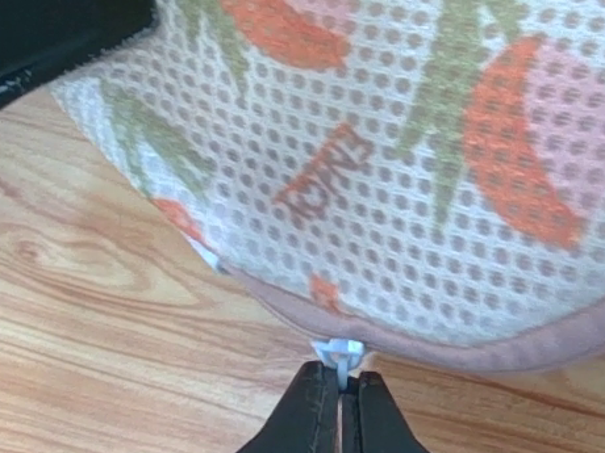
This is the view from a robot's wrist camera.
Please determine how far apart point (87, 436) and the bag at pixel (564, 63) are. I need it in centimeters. I'd say 13.0cm.
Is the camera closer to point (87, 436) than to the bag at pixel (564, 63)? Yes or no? no
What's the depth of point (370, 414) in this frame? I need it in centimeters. 11.8cm.
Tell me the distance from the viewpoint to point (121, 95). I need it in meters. It's about 0.147m away.
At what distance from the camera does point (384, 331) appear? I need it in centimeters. 13.1cm from the camera.
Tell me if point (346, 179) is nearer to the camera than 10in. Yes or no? yes
